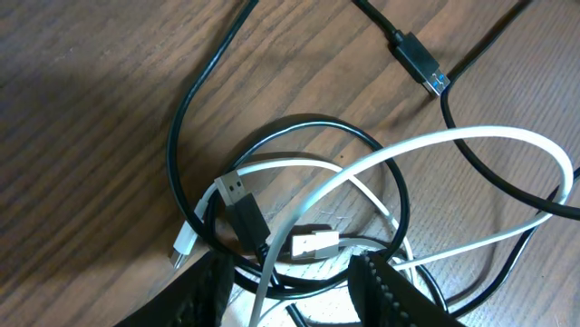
[INFO] gripper-frame up/down to the black USB plug at x=421, y=64: up by 0.049 m
[INFO] lateral move to align with the black USB plug at x=421, y=64: right by 0.076 m
[INFO] the black USB plug at x=421, y=64 camera range: 0.171 m
